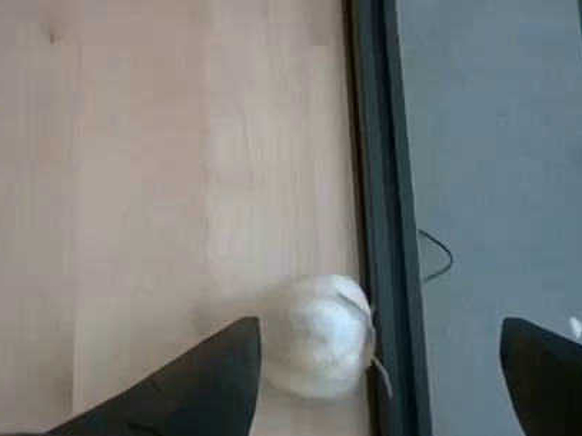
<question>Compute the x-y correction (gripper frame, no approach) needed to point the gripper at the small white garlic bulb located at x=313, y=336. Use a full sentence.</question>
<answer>The gripper should go 0.019 metres to the left and 0.020 metres down.</answer>
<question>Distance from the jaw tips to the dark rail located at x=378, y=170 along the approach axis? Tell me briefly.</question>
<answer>Around 0.101 metres forward.</answer>
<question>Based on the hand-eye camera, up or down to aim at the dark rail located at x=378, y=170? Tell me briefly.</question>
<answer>Up.</answer>
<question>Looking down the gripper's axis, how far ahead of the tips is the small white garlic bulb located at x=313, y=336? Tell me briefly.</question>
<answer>I'd say 0.035 metres.</answer>
